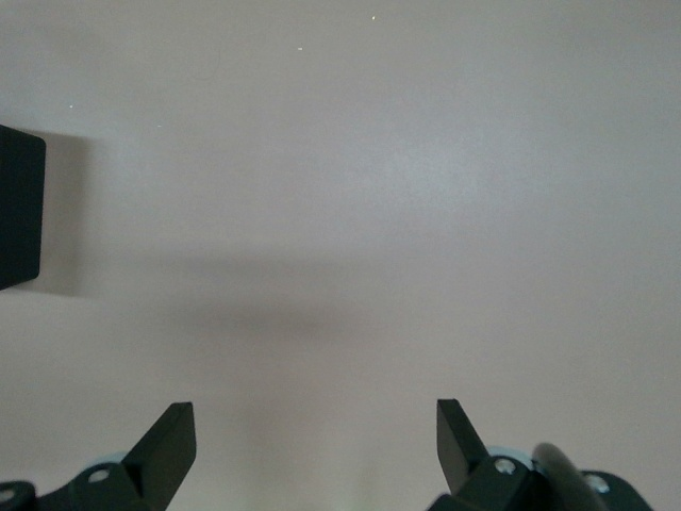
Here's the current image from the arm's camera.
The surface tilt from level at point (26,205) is 82 degrees.
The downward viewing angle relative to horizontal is 83 degrees.
